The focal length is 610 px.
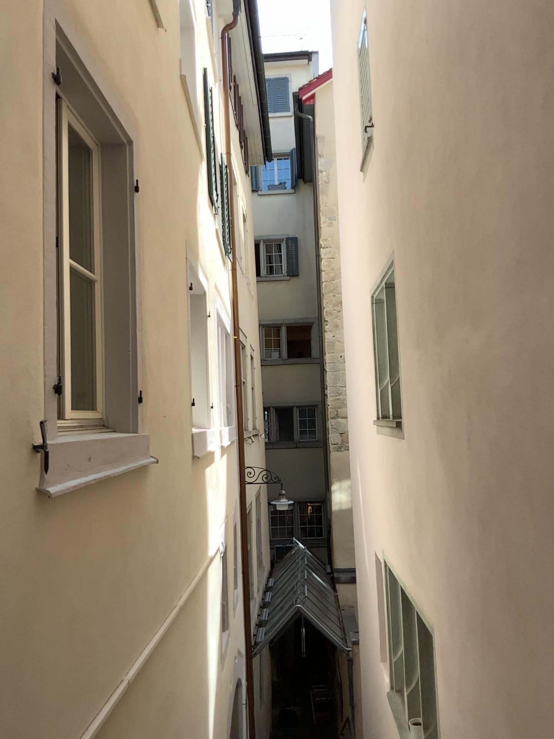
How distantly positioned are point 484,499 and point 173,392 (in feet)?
6.30

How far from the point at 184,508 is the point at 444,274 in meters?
2.17

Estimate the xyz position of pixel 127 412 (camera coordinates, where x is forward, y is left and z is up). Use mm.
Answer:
(3164, 779, -234)

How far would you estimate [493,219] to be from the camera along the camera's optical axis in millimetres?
2402

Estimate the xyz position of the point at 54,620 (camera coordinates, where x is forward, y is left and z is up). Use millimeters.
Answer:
(2014, 732, -830)

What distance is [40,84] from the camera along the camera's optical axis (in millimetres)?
2041

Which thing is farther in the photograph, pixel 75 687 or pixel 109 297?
pixel 109 297

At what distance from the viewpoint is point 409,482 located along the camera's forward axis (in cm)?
446

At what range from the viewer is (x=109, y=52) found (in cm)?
291

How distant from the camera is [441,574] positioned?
11.4 feet

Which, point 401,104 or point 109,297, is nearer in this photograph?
point 109,297

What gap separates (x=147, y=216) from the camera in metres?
3.53

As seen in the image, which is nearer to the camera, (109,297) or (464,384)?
(464,384)

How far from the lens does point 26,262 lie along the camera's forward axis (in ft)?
6.19

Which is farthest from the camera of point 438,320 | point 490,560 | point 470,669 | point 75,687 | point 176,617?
point 176,617

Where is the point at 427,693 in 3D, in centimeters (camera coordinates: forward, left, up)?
(394, -95, -208)

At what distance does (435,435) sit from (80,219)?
2.25 meters

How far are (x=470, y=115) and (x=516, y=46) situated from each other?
549 mm

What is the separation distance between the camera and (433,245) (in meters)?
3.39

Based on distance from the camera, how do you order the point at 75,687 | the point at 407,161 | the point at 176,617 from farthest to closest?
the point at 407,161 > the point at 176,617 > the point at 75,687

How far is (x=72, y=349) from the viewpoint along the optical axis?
2713 millimetres

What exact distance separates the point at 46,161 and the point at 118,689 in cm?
218

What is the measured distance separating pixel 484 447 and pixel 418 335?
1386mm
